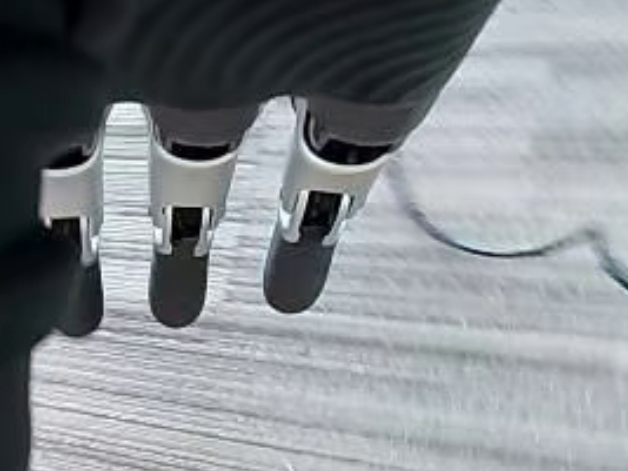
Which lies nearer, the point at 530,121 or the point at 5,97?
the point at 5,97

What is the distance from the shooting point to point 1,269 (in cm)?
5.9

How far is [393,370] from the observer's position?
0.578 metres

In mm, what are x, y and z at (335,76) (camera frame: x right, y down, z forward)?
(2, -21, 108)

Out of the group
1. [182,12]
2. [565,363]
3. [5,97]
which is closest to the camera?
[5,97]

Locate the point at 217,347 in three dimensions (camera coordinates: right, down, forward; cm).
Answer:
(-7.7, 9.2, 59.8)

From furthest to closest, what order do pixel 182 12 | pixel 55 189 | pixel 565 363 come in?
pixel 565 363 > pixel 55 189 > pixel 182 12

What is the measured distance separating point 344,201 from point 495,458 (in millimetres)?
439

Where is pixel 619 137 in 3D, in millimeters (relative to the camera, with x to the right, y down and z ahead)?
(218, -65, 632)

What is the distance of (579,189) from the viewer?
0.619 m

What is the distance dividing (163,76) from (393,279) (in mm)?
523

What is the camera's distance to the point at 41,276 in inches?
2.52

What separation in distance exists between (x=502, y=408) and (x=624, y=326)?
9.9 cm

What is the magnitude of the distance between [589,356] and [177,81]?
0.531 m

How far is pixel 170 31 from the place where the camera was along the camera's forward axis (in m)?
0.085

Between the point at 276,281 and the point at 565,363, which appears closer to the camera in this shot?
the point at 276,281

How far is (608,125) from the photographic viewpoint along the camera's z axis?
2.088ft

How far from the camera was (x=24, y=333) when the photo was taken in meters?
0.063

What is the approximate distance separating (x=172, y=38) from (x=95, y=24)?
0.020m

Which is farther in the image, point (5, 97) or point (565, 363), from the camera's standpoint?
point (565, 363)

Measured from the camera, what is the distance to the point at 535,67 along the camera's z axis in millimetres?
662

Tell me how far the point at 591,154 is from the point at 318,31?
570 millimetres

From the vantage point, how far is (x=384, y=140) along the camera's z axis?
138mm
